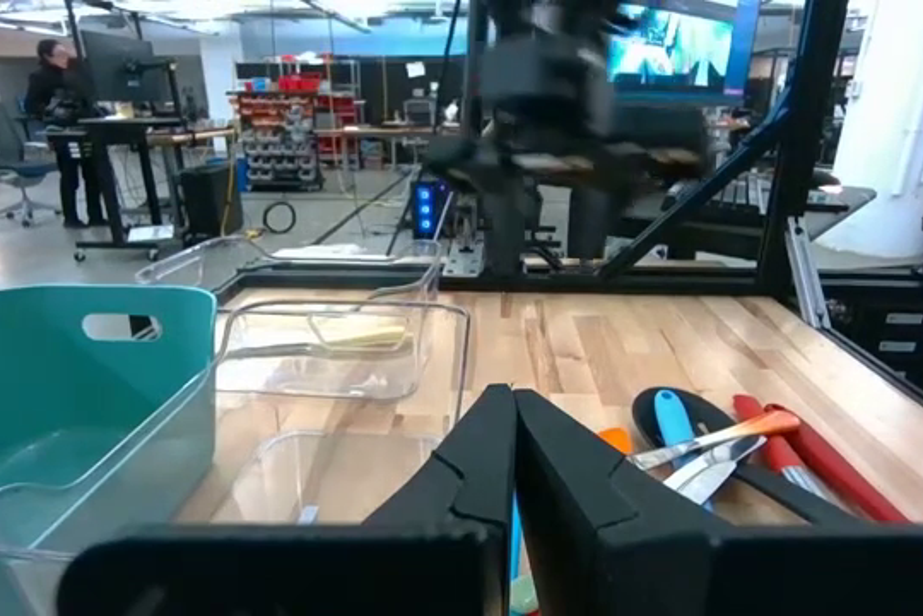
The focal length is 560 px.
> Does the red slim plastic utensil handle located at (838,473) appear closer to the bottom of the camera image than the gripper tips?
Yes.
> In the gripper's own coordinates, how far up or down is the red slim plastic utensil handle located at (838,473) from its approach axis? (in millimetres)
Down: 171mm.
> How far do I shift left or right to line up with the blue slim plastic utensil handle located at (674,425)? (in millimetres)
Right: 148mm.
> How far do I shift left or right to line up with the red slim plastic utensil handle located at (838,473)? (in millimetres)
Right: 243mm.
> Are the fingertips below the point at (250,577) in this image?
No.
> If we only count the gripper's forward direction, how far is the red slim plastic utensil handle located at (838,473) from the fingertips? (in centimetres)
21.4cm.
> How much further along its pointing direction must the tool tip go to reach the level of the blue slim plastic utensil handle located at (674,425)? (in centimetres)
26.3cm.
